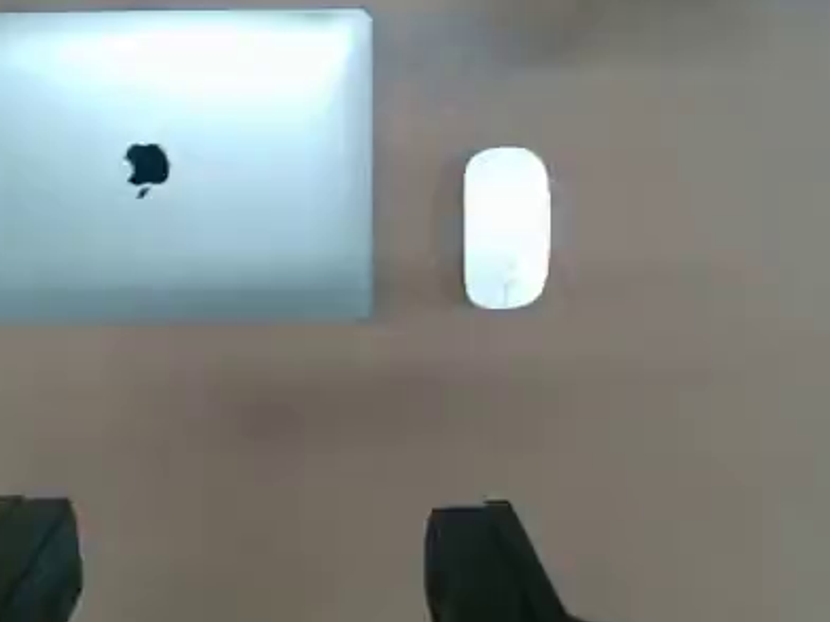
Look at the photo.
Which would take more wrapping paper to cover completely, the grey MacBook or the white mouse?
(A) the grey MacBook
(B) the white mouse
(A)

Working left-to-right across the frame, which of the white mouse and the grey MacBook gets handled last, the white mouse or the grey MacBook?
(A) the white mouse
(B) the grey MacBook
(A)

If a card slides sideways across the lens and the grey MacBook is still visible after the white mouse is hidden, which side did the card come from, left or right?
(A) left
(B) right
(B)

With only a small cloth at hand, which would be easier to cover completely, the grey MacBook or the white mouse?
(A) the grey MacBook
(B) the white mouse
(B)

